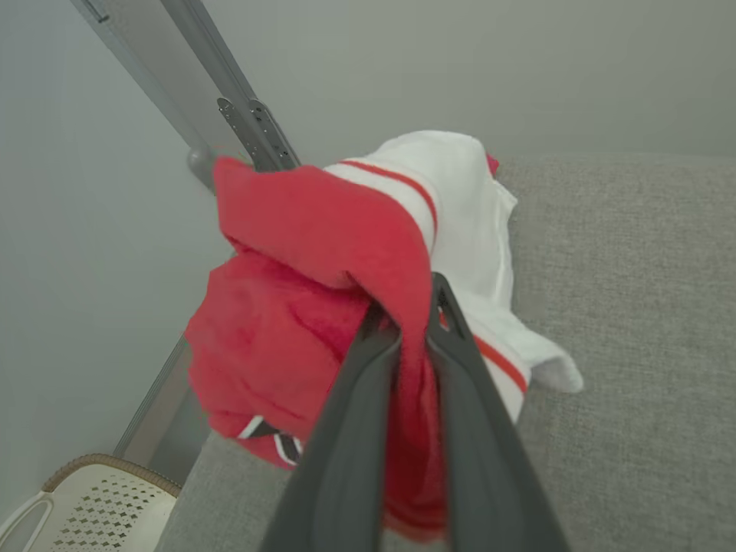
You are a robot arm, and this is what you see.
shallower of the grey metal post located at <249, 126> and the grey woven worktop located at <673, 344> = The grey woven worktop.
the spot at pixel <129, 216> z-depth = 49.5cm.
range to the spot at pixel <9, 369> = 41.7cm.
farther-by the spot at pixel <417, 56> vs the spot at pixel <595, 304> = 31.6cm.
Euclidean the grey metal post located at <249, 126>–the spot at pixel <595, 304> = 64.4cm.
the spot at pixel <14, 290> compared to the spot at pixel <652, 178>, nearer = The spot at pixel <652, 178>.
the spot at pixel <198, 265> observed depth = 60.3cm.
